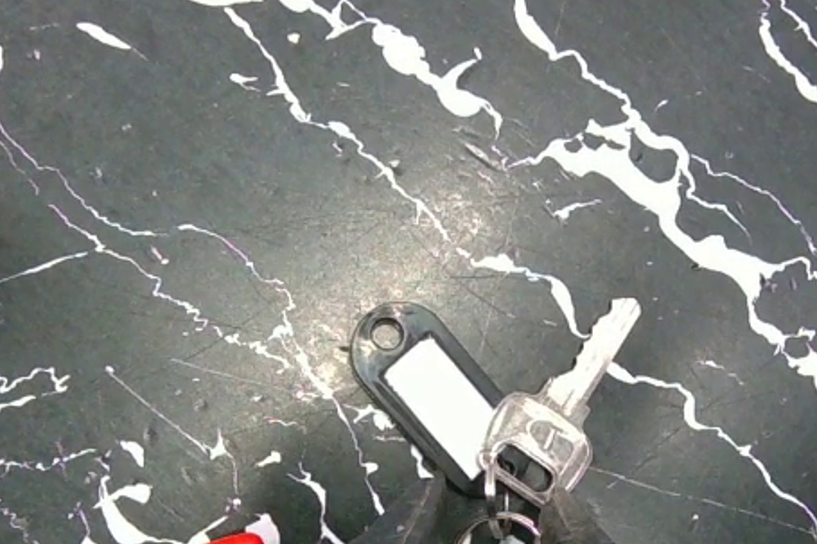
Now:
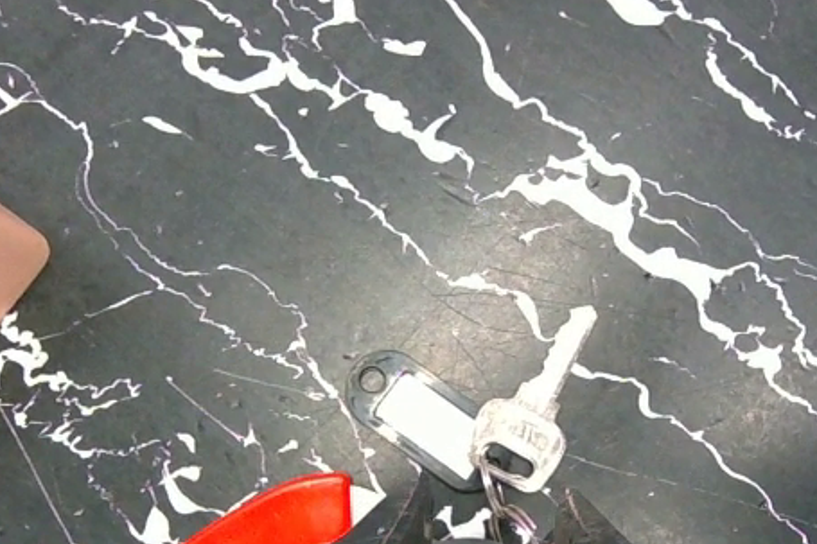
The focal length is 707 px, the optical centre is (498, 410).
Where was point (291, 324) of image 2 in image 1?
[275, 304]
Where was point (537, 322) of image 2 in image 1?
[573, 314]
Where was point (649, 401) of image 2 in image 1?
[694, 410]
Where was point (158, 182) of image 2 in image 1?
[98, 110]
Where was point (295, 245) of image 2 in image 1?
[281, 204]
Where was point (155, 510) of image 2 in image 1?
[88, 542]
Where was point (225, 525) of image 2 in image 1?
out of view
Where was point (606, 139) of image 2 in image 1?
[651, 105]
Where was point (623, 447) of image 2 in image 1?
[667, 463]
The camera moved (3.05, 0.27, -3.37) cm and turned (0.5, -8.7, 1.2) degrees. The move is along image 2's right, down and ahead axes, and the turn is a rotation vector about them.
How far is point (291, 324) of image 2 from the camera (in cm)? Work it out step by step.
In image 1: (275, 304)
Lens distortion: small
Corrected for the turn = (275, 304) rotated by (-0.5, 8.7, -1.2) degrees = (387, 317)
Disparity in x = 387 - 291 = 96 px
Pixels from centre = 387 - 498 = -111 px
Depth = (focal length × move right - pixels from centre × move ahead) / disparity = (707 × 3.05 - (-111) × (-3.37)) / 96 = (2156.35 - 374.07) / 96 = 1782.28 / 96 = 18.6 cm
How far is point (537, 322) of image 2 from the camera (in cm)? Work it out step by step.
In image 1: (573, 314)
Lens distortion: small
Corrected for the turn = (573, 314) rotated by (-0.5, 8.7, -1.2) degrees = (682, 315)
Disparity in x = 682 - 537 = 145 px
Pixels from centre = 682 - 498 = 184 px
Depth = (focal length × move right - pixels from centre × move ahead) / disparity = (707 × 3.05 - 184 × (-3.37)) / 145 = (2156.35 - (-620.08)) / 145 = 2776.43 / 145 = 19.1 cm
